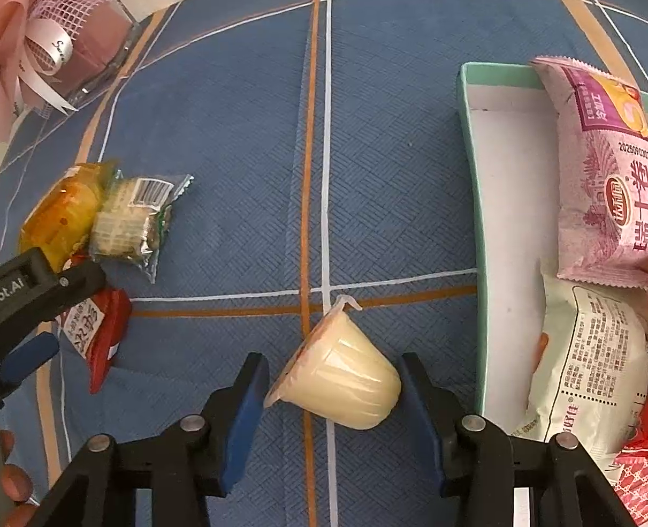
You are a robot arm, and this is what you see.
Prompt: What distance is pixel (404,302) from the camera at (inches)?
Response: Estimated at 5.1 in.

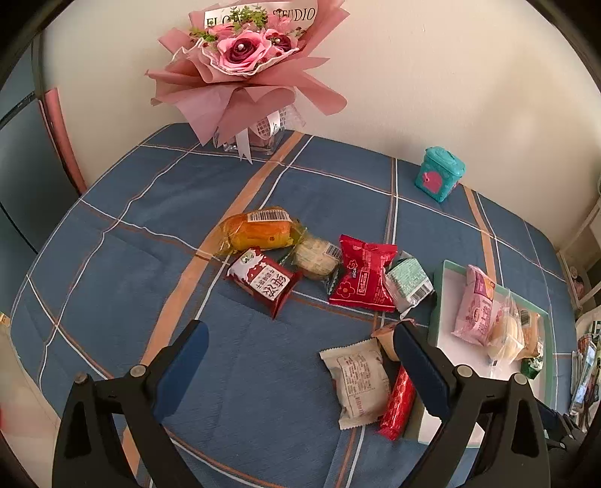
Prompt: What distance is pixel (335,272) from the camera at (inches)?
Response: Estimated at 10.5 in.

